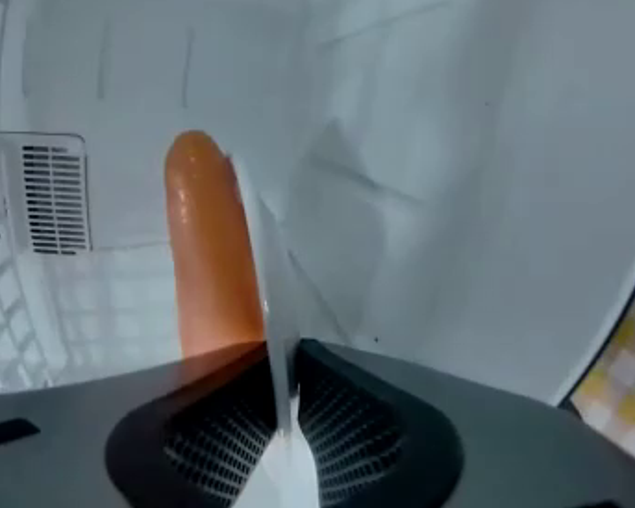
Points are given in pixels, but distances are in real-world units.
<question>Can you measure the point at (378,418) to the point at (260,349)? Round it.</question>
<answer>5 cm</answer>
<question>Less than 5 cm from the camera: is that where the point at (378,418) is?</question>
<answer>no</answer>
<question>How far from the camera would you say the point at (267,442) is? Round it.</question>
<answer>11 cm</answer>
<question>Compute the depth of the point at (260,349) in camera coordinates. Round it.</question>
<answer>10 cm</answer>
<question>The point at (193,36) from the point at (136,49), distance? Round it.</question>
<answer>4 cm</answer>
